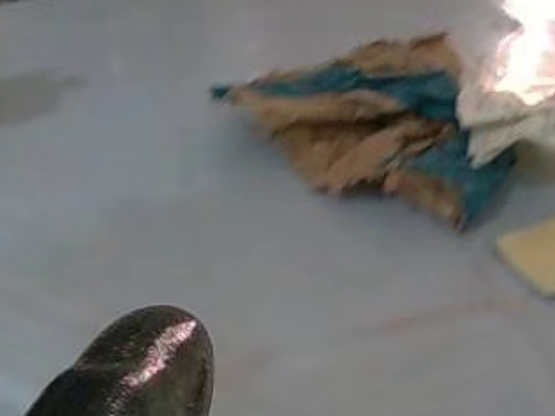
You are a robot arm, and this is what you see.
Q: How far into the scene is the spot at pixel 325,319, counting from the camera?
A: 24.0 centimeters
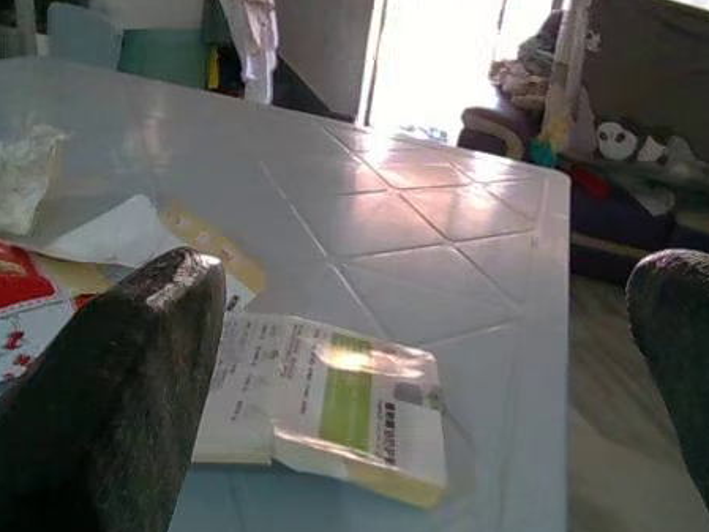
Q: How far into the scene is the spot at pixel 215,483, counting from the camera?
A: 24.0 centimeters
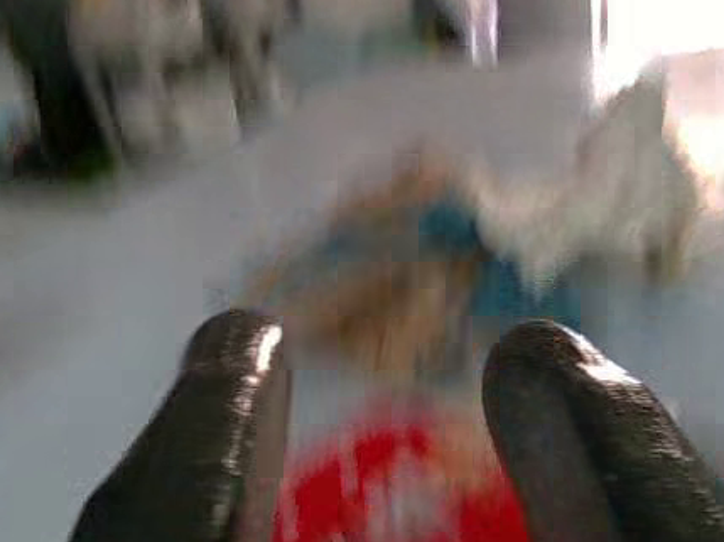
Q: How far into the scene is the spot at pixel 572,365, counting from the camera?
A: 8.3 centimeters
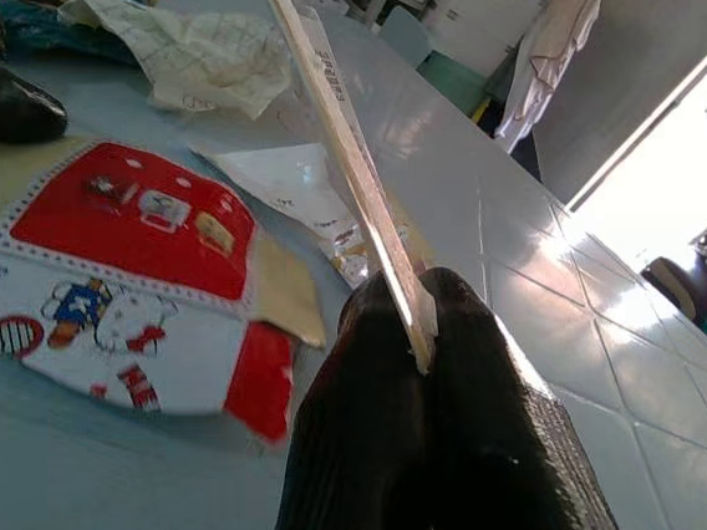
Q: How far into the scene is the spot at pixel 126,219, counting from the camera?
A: 18.0 centimeters
